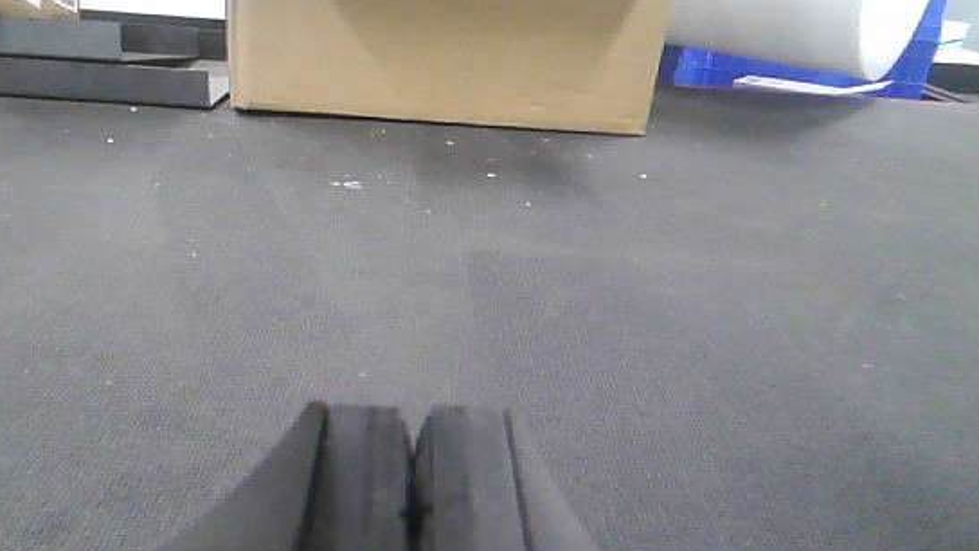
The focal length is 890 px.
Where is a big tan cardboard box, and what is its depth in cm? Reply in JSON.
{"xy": [449, 4], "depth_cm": 90.1}
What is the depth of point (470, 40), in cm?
91.8
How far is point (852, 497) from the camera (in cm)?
37.0
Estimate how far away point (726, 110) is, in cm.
113.6
